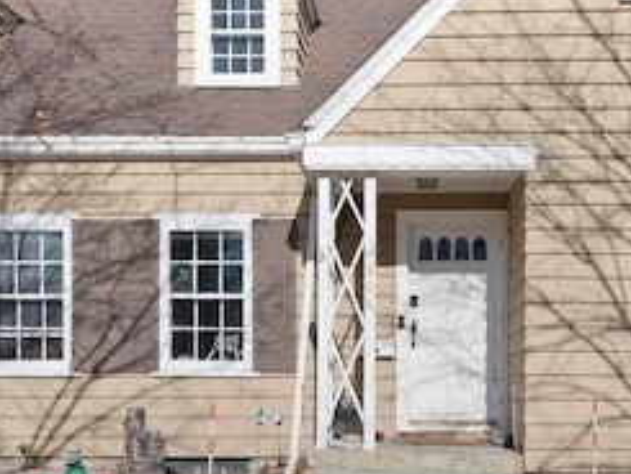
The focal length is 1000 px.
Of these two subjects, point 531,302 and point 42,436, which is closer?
point 531,302

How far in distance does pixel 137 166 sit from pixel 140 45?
7.40ft

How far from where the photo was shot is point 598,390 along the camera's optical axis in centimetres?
946

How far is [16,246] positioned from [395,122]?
4.61 meters

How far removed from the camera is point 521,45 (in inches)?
375

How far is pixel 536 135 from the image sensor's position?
31.2 feet

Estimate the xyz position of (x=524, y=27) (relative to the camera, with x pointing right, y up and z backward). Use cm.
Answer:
(203, 204, -950)

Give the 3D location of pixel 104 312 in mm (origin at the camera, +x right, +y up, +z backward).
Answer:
(-2272, -803, -11282)

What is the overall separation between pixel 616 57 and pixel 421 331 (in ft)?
12.1

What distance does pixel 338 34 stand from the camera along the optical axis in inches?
517

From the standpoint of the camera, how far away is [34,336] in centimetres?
1145

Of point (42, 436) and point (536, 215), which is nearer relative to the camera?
point (536, 215)

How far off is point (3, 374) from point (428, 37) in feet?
19.3

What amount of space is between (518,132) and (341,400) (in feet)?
11.8

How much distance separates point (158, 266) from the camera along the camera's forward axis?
441 inches

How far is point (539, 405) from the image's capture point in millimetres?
9521

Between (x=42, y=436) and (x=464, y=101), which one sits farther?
(x=42, y=436)

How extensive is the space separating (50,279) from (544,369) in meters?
5.53

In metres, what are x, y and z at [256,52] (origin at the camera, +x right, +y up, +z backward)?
(-0.70, 2.22, -12.03)

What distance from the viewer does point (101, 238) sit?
11278 mm

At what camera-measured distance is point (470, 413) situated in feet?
36.3
